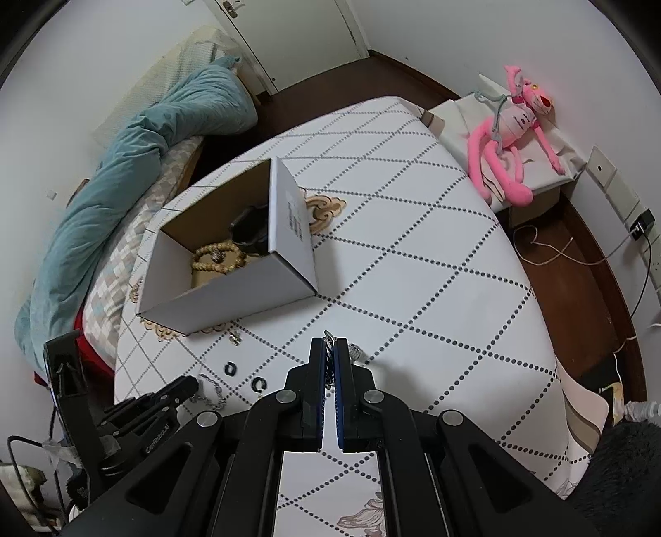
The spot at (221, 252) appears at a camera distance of 0.29 metres.
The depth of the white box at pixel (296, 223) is 0.22 metres.
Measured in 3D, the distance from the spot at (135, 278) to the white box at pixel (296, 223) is 0.38 metres.
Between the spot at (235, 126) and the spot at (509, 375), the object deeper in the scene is the spot at (235, 126).
